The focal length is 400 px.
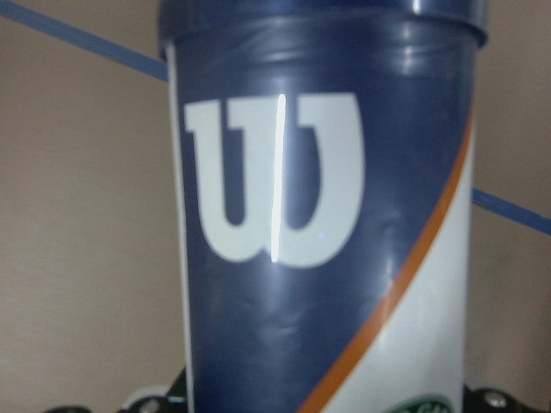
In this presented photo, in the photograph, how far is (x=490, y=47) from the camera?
9.81 inches

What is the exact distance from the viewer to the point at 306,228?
7.1 cm

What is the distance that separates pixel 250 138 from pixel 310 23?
0.070 feet

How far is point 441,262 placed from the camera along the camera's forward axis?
77 millimetres

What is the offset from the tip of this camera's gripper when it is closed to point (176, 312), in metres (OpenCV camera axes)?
(-0.074, 0.007, 0.086)

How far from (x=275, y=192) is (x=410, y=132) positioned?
26 millimetres

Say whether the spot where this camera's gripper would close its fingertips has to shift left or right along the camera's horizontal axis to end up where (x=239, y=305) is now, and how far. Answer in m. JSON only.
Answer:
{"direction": "left", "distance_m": 0.019}

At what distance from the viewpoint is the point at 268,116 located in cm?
6.9

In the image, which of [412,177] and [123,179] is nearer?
[412,177]

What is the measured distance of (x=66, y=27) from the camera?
23.3 centimetres

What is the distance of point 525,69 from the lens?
0.824 feet

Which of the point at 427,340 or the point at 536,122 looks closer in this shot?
the point at 427,340

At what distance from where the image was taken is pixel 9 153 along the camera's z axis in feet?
0.771

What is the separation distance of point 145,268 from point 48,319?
2.62 inches

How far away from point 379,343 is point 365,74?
1.92 inches

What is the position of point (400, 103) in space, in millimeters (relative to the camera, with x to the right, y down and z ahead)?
(21, -18, 69)

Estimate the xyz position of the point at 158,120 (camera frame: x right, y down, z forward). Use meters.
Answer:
(-0.070, -0.052, 0.239)

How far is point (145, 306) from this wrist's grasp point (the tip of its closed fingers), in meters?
0.126

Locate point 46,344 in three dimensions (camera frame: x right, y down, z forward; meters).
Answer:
(-0.141, 0.084, 0.243)

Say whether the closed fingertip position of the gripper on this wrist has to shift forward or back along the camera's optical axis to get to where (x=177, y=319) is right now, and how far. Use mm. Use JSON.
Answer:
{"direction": "forward", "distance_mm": 87}

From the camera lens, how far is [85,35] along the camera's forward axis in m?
0.234

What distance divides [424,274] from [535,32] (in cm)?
25.3

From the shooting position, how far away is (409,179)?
0.071 meters
